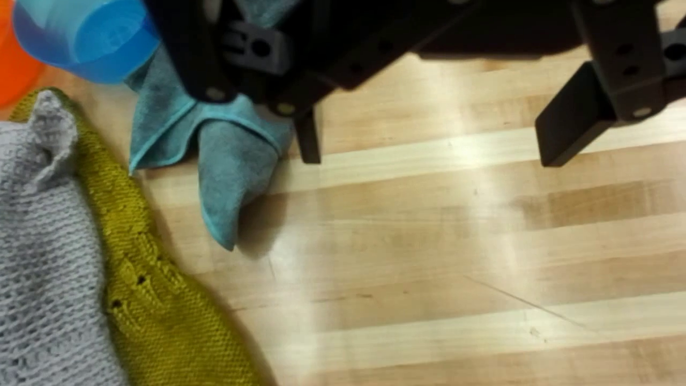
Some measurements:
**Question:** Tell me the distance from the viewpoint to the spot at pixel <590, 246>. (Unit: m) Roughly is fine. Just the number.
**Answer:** 0.21

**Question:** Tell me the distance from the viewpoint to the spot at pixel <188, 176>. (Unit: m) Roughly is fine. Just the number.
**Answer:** 0.23

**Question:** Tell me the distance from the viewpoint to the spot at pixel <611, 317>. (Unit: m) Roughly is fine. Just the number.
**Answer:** 0.20

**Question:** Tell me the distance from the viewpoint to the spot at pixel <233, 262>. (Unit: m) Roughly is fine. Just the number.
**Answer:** 0.22

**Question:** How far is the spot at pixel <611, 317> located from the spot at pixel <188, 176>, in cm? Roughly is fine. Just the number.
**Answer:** 24

